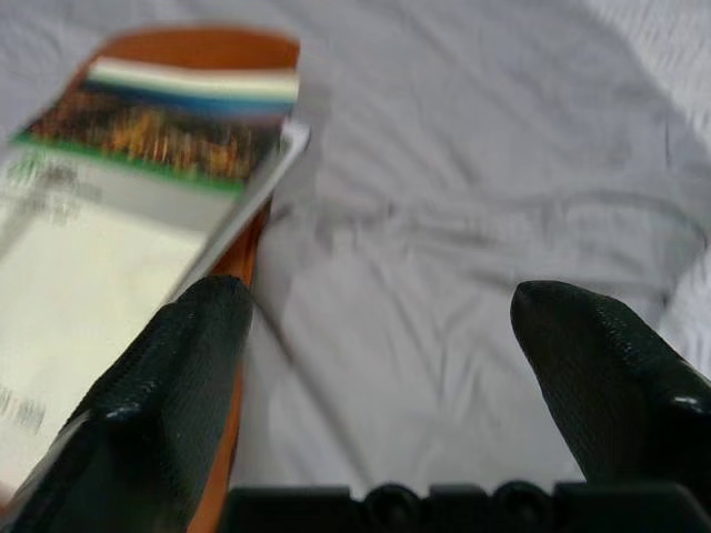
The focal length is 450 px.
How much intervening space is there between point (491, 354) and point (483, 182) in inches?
7.49

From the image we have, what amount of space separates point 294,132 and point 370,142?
0.566 feet

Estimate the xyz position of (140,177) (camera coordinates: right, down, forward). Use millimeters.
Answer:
(-142, -58, 293)

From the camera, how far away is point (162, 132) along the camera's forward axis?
1.032 feet

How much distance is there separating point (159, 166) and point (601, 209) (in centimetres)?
34.1

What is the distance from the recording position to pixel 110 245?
0.877 ft

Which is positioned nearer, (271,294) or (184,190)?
(184,190)

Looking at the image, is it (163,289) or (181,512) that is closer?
(181,512)

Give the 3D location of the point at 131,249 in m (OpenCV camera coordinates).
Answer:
(-0.132, -0.009, 0.264)

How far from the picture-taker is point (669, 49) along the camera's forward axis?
0.625m

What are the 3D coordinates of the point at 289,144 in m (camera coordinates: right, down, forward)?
(-0.048, -0.085, 0.319)

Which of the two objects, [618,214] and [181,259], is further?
[618,214]

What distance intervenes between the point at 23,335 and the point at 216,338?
0.738ft

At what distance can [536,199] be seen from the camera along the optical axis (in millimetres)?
393

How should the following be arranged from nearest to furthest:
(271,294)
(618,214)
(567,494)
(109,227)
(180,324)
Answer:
(567,494) < (180,324) < (109,227) < (271,294) < (618,214)

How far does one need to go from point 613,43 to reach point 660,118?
17.8 centimetres

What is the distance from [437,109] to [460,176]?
115 millimetres

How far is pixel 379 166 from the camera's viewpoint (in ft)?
1.514

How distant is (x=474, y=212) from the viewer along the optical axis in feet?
1.293

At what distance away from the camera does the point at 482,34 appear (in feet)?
1.996

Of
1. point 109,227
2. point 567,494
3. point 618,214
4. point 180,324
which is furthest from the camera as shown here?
point 618,214

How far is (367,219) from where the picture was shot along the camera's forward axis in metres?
0.391

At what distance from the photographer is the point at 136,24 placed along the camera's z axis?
62.3 centimetres
